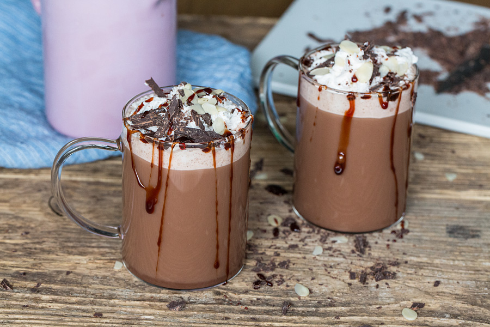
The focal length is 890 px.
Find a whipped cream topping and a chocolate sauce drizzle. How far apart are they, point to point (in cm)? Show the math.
Whipped cream topping: pixel (187, 114), depth ≈ 53.8 cm
Chocolate sauce drizzle: pixel (230, 205), depth ≈ 56.1 cm
Offset across the image ≈ 6.1 cm
Depth offset = 56.1 − 53.8 = 2.3 cm
Total distance = √(offset across the image² + depth offset²) = √(6.1² + 2.3²) = 6.5 cm
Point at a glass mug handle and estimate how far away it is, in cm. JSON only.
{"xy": [60, 191], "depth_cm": 57.7}
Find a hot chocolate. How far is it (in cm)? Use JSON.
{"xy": [185, 186], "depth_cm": 53.8}
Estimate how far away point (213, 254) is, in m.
0.567
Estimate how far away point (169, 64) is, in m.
0.720
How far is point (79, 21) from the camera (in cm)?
66.5
